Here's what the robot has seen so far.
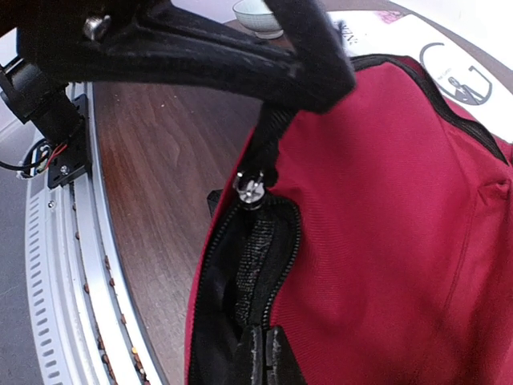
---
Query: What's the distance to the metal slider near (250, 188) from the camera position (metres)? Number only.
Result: 0.112
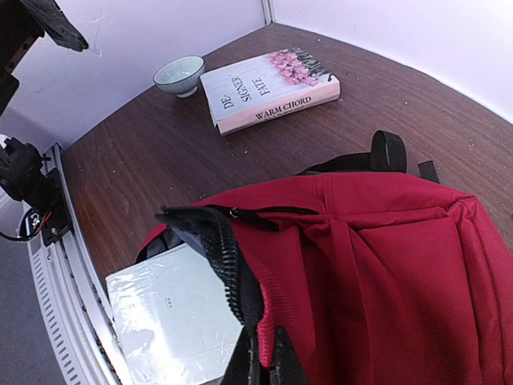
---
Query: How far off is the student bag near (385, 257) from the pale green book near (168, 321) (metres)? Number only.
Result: 0.229
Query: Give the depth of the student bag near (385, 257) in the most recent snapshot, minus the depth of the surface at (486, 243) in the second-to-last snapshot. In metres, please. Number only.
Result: 0.098
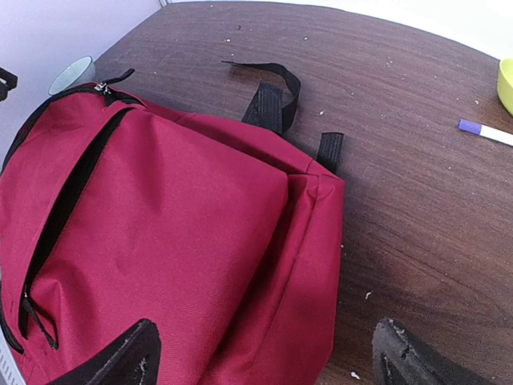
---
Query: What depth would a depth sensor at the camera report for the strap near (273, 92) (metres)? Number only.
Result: 0.268
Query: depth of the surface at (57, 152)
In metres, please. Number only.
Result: 0.233
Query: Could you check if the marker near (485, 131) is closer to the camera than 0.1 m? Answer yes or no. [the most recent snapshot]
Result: no
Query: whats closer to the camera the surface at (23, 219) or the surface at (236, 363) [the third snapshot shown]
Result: surface at (236, 363)
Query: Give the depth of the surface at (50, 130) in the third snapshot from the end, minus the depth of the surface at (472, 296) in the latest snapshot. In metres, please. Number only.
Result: 0.108
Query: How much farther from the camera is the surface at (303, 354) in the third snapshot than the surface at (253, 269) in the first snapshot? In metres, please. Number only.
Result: 0.034
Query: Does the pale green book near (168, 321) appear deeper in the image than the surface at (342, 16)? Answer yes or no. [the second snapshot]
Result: no
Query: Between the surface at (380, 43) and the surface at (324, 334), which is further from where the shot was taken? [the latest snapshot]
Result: surface at (380, 43)
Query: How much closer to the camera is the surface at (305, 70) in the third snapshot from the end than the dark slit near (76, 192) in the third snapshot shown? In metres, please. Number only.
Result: 0.121
